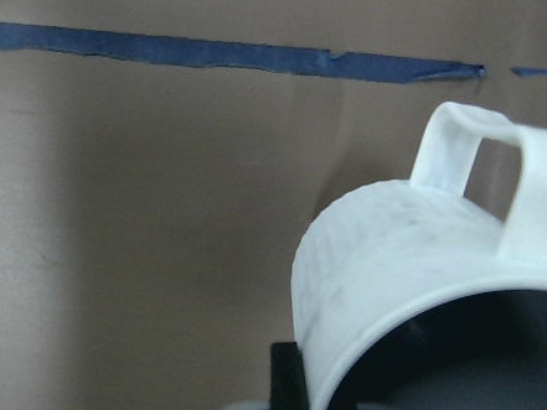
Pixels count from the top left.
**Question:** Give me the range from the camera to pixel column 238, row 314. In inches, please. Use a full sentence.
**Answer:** In this image, the depth of pixel column 238, row 314 is roughly 9.6in.

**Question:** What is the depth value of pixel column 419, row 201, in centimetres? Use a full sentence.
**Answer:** The range from the camera to pixel column 419, row 201 is 18.7cm.

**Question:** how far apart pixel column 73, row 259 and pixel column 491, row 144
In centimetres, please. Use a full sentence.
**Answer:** The Euclidean distance from pixel column 73, row 259 to pixel column 491, row 144 measures 17.5cm.

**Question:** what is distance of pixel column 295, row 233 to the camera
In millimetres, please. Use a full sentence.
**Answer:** Pixel column 295, row 233 appears at a camera distance of 238mm.

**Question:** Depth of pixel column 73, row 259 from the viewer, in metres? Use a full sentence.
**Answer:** The depth of pixel column 73, row 259 is 0.236m.

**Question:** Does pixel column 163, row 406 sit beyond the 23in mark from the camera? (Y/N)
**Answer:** N

